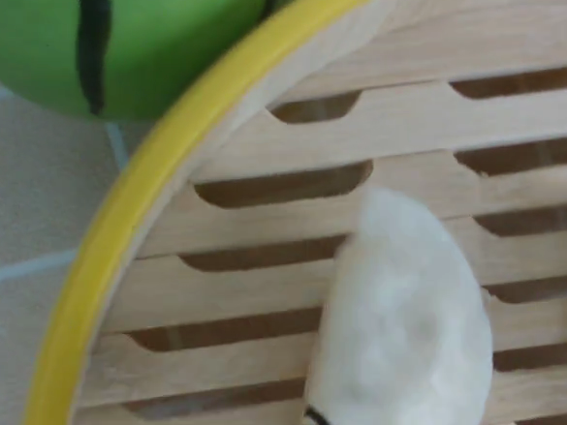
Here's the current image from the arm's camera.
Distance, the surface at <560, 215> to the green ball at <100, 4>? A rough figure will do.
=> 9cm
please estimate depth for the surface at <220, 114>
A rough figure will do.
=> 13cm
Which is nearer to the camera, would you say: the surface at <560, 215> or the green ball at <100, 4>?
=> the green ball at <100, 4>
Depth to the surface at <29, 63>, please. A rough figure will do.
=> 13cm
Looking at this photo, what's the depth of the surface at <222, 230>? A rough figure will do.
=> 15cm
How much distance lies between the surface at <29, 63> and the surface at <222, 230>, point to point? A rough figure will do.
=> 4cm
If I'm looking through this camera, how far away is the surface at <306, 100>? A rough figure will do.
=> 16cm
